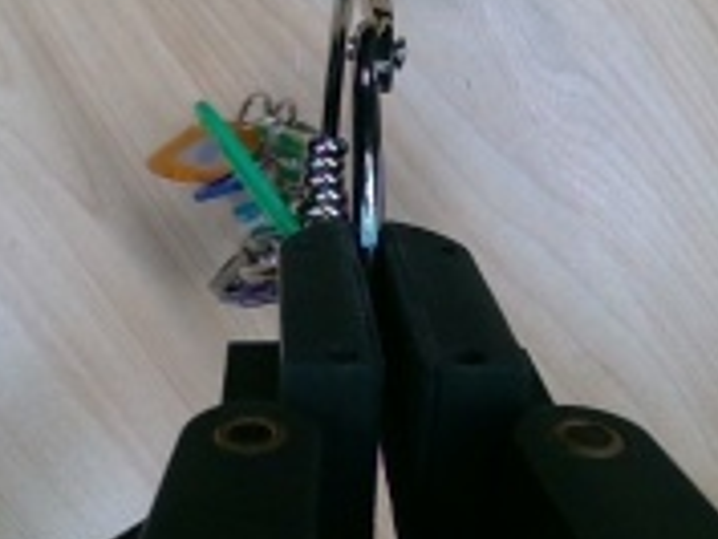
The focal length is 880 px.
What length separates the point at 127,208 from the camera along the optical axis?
0.922ft

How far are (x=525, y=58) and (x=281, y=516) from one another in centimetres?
26.0

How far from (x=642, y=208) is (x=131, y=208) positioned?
0.176 metres

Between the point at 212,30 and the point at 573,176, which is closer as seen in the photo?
the point at 212,30

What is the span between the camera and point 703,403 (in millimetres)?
333

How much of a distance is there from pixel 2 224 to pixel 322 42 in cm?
11.8

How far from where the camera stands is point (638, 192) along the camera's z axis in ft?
1.034

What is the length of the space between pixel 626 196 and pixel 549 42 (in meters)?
0.060

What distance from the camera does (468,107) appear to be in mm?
298

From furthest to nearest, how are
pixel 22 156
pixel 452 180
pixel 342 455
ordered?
1. pixel 452 180
2. pixel 22 156
3. pixel 342 455

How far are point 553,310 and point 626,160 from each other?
5.8 centimetres

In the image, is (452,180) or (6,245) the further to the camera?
(452,180)

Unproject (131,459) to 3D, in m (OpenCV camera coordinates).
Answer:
(-0.077, 0.065, 0.294)

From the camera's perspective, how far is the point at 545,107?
30.3 cm

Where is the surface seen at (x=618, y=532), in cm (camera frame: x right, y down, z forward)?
(1.8, 1.8, 6.2)

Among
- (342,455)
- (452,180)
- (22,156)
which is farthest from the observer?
(452,180)

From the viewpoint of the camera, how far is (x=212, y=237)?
11.33 inches

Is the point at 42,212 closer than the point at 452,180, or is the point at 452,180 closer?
the point at 42,212

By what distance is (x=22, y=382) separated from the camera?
28.3 cm

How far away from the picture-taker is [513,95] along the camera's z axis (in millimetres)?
301

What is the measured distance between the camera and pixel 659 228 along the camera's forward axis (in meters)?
0.319

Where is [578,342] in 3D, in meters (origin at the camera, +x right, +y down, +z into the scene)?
(0.077, 0.026, 0.319)
